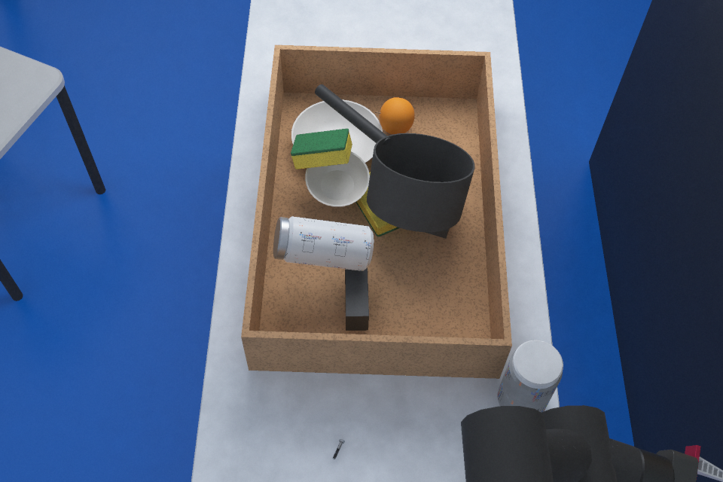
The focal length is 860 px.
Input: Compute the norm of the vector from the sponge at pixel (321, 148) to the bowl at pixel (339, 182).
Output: 0.1 m
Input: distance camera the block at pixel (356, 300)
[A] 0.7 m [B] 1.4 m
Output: [B] 1.4 m
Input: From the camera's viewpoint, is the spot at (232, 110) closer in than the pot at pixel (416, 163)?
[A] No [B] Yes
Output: [A] No
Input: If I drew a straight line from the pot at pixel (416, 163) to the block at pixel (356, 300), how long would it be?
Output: 0.3 m
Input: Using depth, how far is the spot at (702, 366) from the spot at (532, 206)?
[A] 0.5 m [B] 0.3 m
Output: [A] 0.5 m
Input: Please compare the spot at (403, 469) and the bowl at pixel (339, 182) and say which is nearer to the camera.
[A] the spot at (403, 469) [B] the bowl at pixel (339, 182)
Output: [A] the spot at (403, 469)
